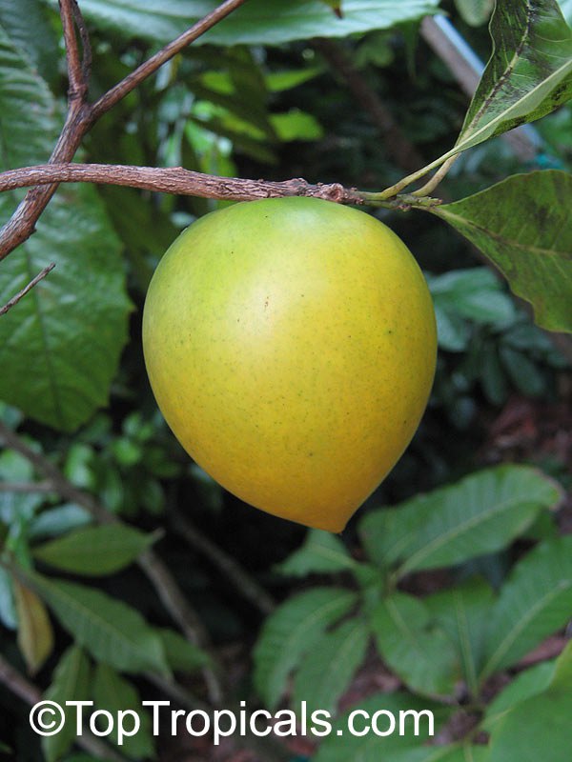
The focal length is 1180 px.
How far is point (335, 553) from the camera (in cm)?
68.6
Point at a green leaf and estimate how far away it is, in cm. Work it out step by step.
Location: (459, 519)
Edge pixels: (367, 550), (558, 487)
Apparent span = √((558 − 367)² + (550 − 487)²) = 201 px
Real span ≈ 11.2 cm
Distance = focal length × real span / apparent span = 1180 × 11.2 / 201 = 65.8 cm
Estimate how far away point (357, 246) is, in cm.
33.6
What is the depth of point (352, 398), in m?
0.336
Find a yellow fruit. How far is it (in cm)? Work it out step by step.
Location: (292, 351)
Edge pixels: (255, 203), (335, 529)
Apparent span = √((335 − 255)² + (529 − 203)²) = 336 px
Real span ≈ 9.6 cm
Distance = focal length × real span / apparent span = 1180 × 9.6 / 336 = 33.7 cm
